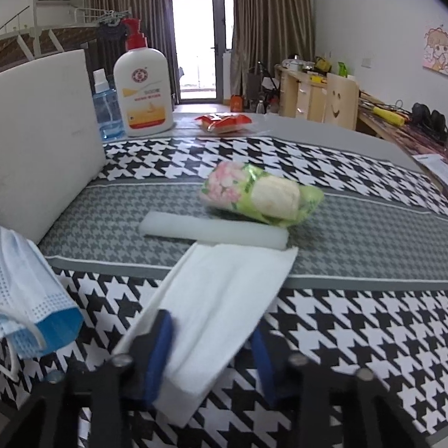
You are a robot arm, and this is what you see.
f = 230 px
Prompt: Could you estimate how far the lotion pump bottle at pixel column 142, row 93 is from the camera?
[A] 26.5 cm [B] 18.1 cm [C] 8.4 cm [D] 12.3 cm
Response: A

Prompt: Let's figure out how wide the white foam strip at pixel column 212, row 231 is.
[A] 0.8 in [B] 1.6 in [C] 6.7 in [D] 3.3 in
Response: A

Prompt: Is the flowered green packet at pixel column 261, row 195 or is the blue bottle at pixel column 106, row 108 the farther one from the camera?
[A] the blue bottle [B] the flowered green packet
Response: A

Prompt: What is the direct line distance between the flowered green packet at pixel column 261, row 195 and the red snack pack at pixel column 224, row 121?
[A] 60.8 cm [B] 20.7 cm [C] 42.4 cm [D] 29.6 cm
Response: B

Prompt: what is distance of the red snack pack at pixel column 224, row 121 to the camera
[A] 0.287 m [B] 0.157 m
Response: A

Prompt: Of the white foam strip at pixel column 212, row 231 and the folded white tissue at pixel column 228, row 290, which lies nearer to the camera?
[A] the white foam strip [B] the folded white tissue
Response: B

